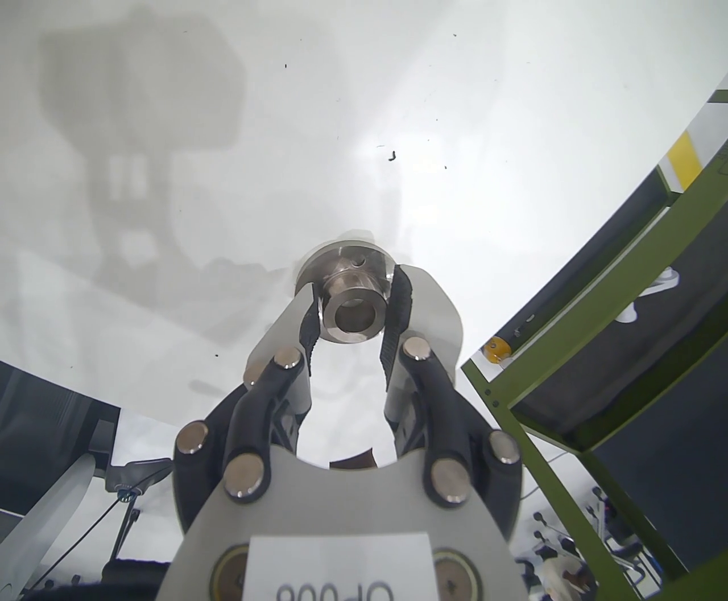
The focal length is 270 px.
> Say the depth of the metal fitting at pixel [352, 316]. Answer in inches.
Approximately 4.6 in
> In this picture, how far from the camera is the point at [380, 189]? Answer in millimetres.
Approximately 121 mm
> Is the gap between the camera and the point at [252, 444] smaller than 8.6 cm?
Yes
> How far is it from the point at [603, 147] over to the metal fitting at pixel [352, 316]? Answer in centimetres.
Approximately 14.8 cm
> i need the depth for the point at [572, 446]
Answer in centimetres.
Approximately 57.5 cm
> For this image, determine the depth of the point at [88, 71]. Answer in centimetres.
Approximately 8.7 cm
